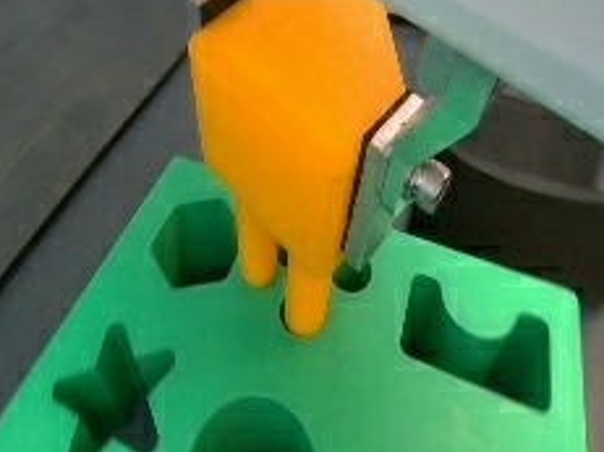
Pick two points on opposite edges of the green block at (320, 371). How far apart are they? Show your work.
True span ~ 24.5 cm
Opposite edges: (32, 371), (579, 371)
Apparent span = 579 - 32 = 547 px
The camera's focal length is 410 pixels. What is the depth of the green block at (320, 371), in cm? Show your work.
Distance = focal length * true span / apparent span = 410 * 24.5 / 547 = 18.4 cm
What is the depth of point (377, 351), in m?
0.185
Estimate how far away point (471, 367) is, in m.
0.200
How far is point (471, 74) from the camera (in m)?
0.084
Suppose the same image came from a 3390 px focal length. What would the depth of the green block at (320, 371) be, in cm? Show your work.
Distance = focal length * true span / apparent span = 3390 * 24.5 / 547 = 151.8 cm
